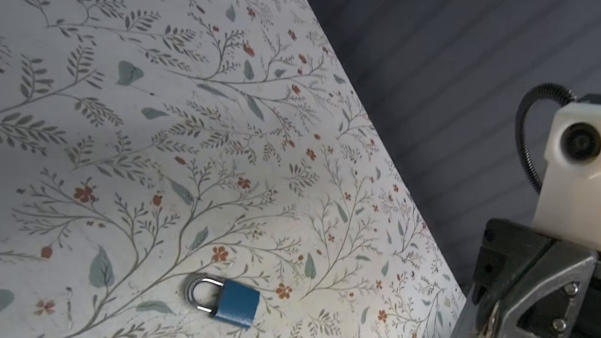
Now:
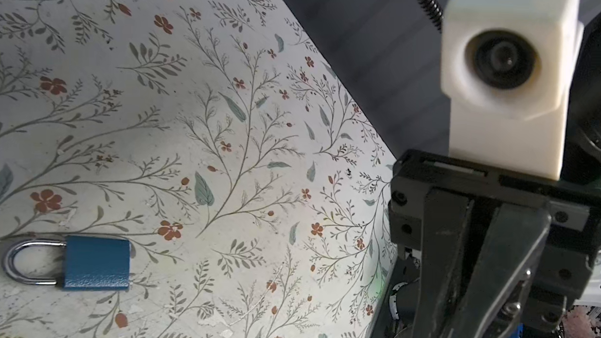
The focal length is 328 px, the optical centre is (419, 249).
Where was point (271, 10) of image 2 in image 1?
[376, 152]
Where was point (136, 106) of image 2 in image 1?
[284, 202]
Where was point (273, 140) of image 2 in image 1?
[362, 239]
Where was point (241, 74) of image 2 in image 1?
[350, 190]
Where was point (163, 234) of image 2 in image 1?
[278, 293]
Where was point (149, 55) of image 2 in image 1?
[298, 172]
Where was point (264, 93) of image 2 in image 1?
[362, 205]
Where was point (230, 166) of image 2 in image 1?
[331, 252]
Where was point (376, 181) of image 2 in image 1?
[433, 285]
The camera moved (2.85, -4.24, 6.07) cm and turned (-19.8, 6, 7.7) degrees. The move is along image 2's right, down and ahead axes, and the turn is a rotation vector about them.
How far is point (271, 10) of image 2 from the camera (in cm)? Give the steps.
Match in image 1: (376, 152)
Lens distortion: small, but non-square pixels can throw off triangulation
Depth ≈ 46.2 cm
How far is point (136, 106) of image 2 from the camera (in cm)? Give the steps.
Match in image 1: (284, 202)
Lens distortion: small, but non-square pixels can throw off triangulation
Depth ≈ 29.8 cm
